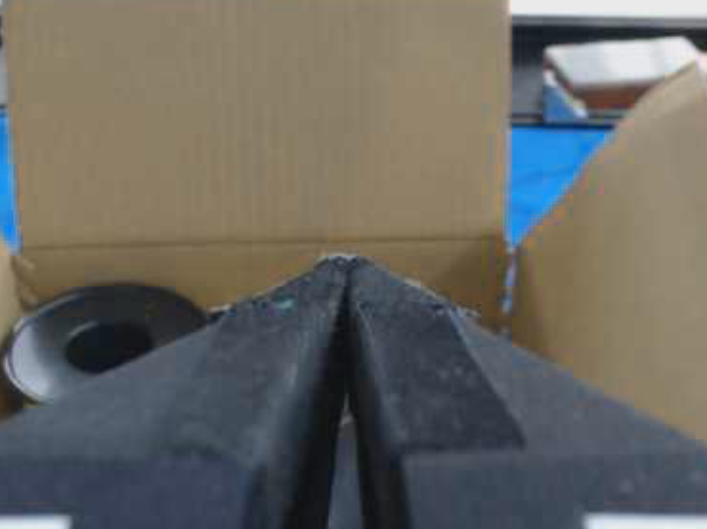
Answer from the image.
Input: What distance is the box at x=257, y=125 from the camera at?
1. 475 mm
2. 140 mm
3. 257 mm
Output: 1. 475 mm
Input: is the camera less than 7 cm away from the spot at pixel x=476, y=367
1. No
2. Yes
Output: 1. No
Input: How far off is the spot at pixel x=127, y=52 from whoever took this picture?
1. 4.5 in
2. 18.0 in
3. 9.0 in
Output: 2. 18.0 in
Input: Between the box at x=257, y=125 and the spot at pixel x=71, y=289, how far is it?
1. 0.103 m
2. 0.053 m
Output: 1. 0.103 m
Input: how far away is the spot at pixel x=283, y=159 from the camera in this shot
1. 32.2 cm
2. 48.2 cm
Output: 2. 48.2 cm
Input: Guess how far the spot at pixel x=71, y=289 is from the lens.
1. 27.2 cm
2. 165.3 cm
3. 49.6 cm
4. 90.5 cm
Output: 3. 49.6 cm
